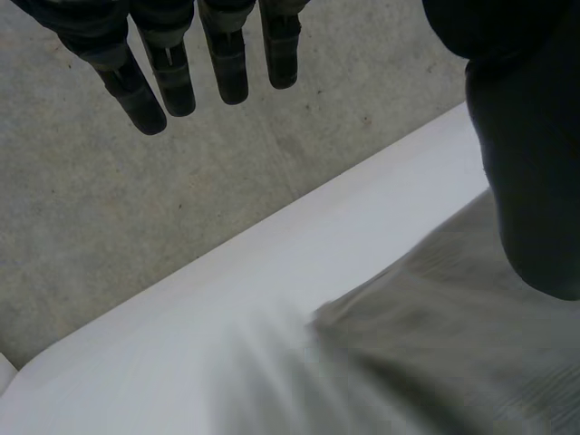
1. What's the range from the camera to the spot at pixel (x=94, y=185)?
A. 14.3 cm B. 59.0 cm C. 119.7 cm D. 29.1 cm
B
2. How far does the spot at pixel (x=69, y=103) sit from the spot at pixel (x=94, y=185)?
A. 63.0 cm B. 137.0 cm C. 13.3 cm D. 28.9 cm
C
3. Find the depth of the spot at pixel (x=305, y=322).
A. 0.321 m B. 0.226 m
A
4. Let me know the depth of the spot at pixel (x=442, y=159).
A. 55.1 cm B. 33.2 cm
A
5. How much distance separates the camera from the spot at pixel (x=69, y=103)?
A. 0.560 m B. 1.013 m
A
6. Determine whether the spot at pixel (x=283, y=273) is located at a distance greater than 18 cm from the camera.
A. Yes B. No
A
